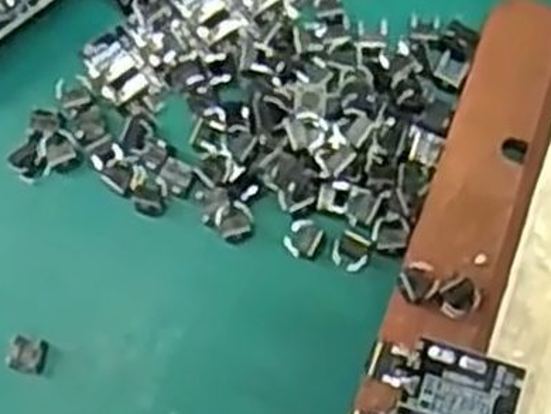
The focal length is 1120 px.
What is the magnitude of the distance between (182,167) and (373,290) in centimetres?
4.4

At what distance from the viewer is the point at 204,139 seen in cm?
21.9

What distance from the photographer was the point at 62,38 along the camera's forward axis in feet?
0.749

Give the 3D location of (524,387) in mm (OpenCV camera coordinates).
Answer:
(38, 28, 171)

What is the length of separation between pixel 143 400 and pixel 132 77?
0.064 m

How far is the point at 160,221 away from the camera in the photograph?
0.219m

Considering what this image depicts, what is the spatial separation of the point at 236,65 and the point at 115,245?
0.043m

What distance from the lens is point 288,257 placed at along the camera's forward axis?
0.709ft

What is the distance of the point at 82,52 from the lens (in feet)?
0.747

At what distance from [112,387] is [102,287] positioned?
1.9 cm

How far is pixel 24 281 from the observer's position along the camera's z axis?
8.65 inches

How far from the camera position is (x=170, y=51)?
22.2cm

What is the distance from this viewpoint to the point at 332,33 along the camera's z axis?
0.223 metres

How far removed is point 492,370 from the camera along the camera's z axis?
0.172 metres

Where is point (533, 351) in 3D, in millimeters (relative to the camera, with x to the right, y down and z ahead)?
(40, 22, 174)

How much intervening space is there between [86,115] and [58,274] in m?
0.032

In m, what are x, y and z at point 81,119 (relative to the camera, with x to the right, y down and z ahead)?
(-0.038, -0.017, 0.222)
